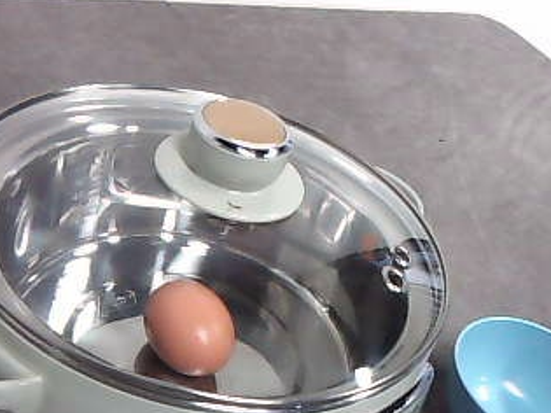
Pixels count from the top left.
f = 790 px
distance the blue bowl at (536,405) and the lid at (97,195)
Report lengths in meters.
It comes to 0.314 meters.
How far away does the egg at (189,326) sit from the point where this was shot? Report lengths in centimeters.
Depth: 41.3 centimeters.
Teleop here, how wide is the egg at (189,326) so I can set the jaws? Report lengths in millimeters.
That'd be about 44 millimeters.
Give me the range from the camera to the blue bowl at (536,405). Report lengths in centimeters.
Maybe 54.8 centimeters.
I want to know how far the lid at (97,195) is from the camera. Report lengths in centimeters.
It's roughly 43.4 centimeters from the lens.
